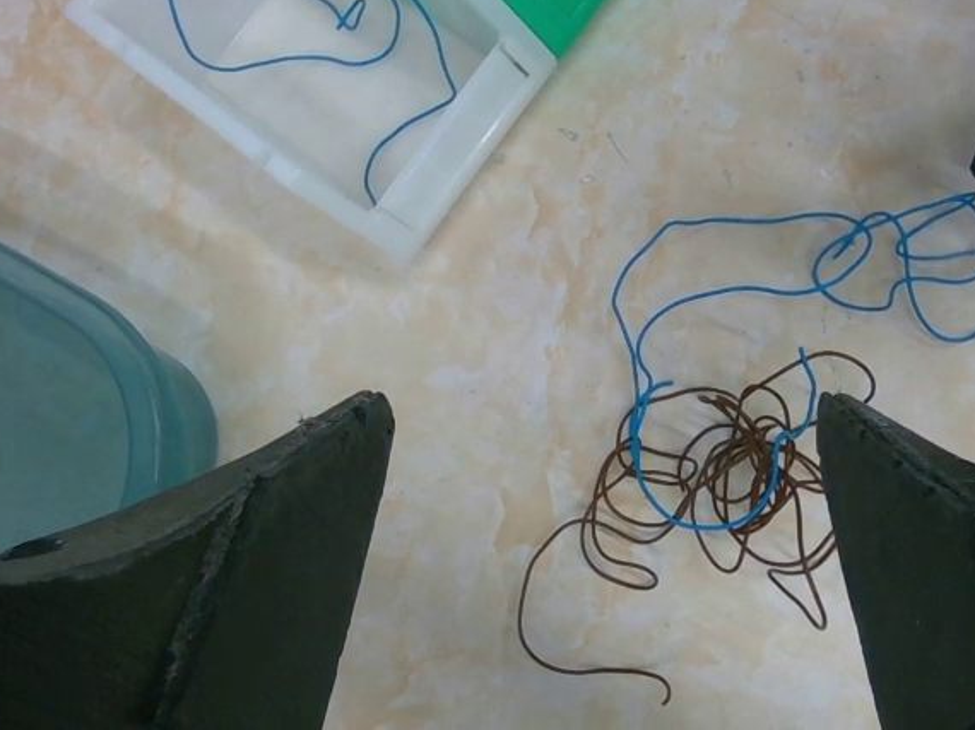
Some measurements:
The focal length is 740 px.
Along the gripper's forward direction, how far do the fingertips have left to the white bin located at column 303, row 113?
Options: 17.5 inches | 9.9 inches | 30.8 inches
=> 9.9 inches
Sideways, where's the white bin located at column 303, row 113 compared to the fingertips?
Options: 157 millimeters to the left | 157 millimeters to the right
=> 157 millimeters to the left
